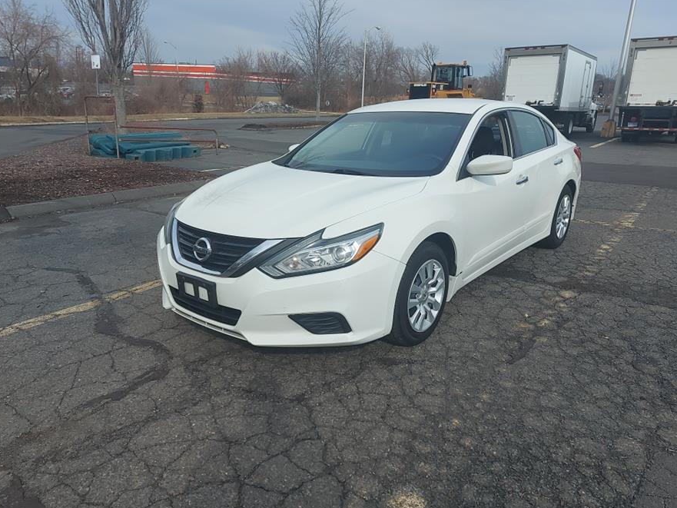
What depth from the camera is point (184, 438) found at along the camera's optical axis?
2.64 meters

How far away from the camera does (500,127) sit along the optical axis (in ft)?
15.1

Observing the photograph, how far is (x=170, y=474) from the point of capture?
2390mm

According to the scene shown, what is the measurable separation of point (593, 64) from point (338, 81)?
34.6 metres

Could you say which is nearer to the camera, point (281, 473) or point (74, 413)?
point (281, 473)

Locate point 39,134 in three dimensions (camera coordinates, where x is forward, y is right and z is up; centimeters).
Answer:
(2036, -1189, 474)

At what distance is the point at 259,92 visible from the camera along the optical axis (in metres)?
57.2

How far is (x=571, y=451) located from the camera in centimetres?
258

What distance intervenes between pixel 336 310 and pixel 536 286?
2626 mm

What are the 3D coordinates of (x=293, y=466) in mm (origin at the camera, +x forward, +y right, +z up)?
(2454, -214, -1024)

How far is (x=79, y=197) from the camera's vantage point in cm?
802

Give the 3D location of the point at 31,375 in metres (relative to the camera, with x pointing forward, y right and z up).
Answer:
(3.20, -1.92, -0.76)

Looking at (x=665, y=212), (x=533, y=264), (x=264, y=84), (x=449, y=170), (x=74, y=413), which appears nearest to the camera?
(x=74, y=413)

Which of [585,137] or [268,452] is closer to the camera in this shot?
[268,452]

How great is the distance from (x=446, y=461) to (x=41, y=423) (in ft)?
7.02

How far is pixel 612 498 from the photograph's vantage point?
2279 mm

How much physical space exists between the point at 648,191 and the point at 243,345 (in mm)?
9482

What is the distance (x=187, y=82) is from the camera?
49.2 metres

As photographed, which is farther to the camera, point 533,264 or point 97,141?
point 97,141

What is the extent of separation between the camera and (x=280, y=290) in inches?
115

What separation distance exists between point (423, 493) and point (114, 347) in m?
2.35

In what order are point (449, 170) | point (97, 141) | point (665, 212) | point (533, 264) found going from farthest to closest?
point (97, 141)
point (665, 212)
point (533, 264)
point (449, 170)

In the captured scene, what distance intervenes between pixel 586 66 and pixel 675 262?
72.9 ft
